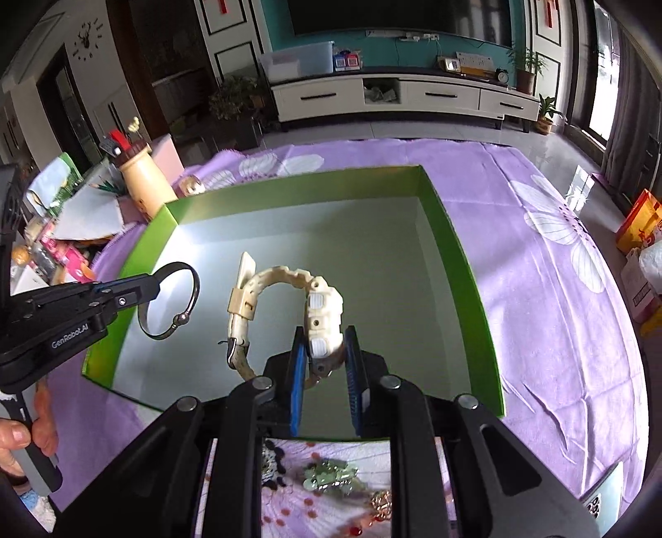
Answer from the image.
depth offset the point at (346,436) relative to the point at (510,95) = -101 centimeters
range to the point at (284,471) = 13 centimeters
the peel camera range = not in view
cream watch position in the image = (320,314)
